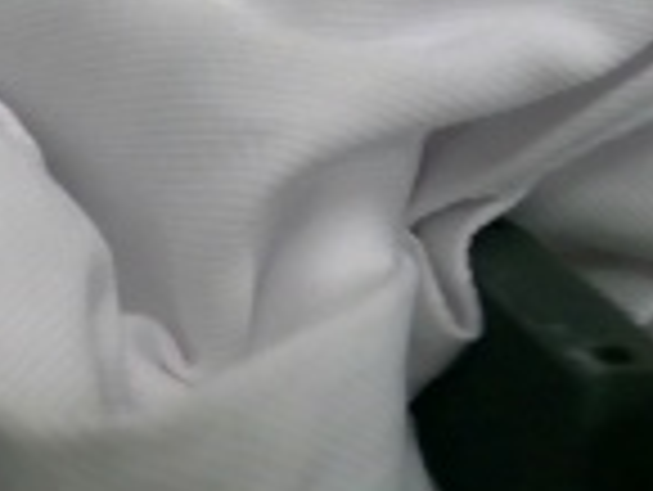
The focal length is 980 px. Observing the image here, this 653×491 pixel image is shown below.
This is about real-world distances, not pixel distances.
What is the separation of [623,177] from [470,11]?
2.3cm

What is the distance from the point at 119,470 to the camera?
2.44 inches

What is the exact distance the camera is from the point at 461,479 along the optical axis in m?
0.09

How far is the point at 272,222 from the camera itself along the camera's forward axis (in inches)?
3.04

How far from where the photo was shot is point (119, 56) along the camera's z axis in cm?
7.7

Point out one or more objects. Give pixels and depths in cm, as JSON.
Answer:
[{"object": "garment", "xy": [182, 353], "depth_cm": 7.7}]

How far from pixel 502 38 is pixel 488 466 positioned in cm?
3.5

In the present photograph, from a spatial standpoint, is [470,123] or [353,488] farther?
[470,123]

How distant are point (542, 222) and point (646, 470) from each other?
0.03 m

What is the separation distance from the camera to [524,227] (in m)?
0.10

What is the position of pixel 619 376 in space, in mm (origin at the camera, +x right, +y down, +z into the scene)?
(20, 9, 79)

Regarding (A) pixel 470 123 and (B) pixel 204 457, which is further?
(A) pixel 470 123

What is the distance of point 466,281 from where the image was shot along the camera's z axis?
0.09 meters

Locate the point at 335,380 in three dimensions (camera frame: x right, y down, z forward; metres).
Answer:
(0.000, 0.009, 0.068)

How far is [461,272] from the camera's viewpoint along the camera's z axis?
0.09 m

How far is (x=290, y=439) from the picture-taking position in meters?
0.07
